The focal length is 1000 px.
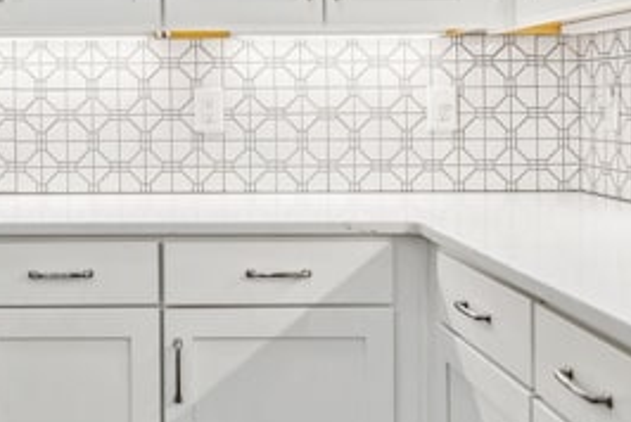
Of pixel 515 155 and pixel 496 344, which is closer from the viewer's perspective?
pixel 496 344

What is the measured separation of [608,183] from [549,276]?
1.30 meters

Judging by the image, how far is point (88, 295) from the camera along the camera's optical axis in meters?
2.24

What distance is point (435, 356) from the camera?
7.56 feet

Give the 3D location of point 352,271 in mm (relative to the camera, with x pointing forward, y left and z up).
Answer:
(2306, -76, -132)

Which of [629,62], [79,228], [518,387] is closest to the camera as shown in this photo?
[518,387]

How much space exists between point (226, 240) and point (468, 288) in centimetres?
55

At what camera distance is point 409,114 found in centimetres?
289

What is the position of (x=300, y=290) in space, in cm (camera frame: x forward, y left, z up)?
(230, 4, -18)

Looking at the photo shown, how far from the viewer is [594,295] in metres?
1.44

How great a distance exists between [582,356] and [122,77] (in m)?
1.68

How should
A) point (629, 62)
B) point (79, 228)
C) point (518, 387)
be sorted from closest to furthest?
point (518, 387)
point (79, 228)
point (629, 62)

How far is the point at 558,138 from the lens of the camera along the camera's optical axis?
9.70ft

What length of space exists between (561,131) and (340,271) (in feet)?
3.19

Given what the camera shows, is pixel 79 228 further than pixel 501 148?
No

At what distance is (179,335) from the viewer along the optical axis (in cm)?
226

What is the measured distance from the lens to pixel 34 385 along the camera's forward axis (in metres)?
2.24

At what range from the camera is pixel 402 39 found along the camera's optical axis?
285 centimetres

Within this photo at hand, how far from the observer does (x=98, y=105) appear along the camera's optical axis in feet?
9.08

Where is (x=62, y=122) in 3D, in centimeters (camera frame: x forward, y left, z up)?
(276, 71, 25)

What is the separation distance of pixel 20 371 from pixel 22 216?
1.14 ft

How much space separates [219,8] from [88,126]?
0.57 metres

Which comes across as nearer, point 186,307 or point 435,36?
point 186,307
